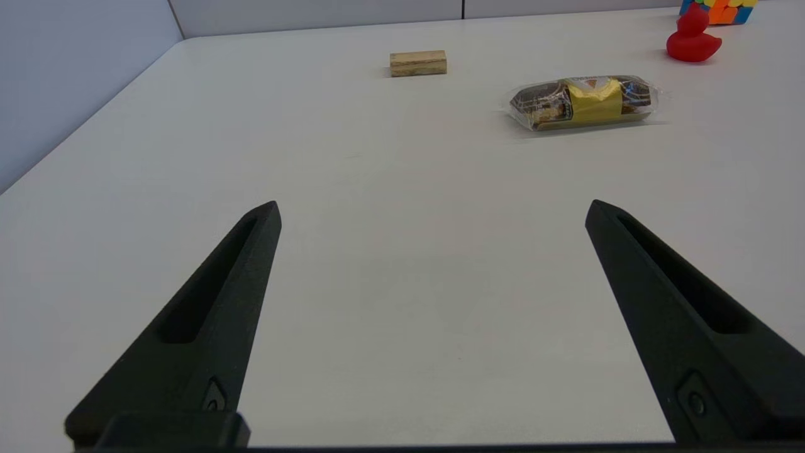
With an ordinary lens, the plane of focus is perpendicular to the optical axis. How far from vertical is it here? 42°
